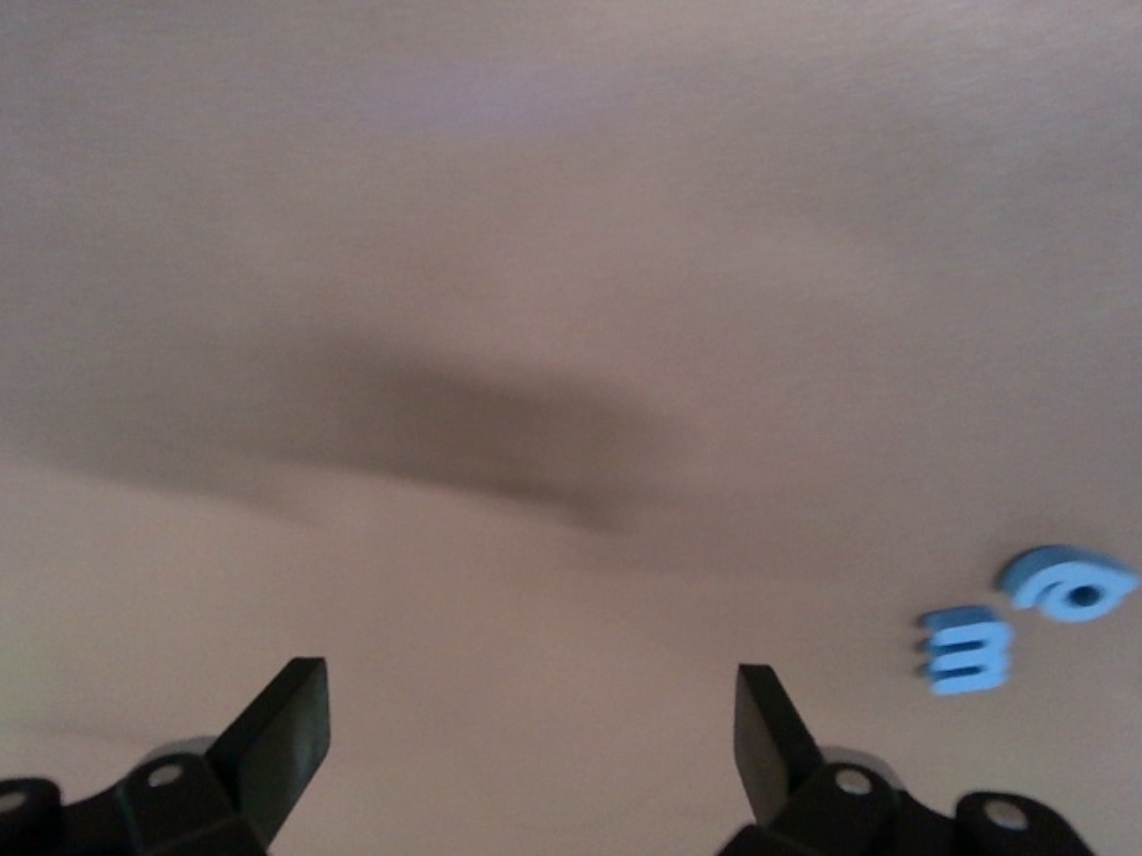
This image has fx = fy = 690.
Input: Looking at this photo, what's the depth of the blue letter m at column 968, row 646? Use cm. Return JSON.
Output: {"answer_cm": 23.3}
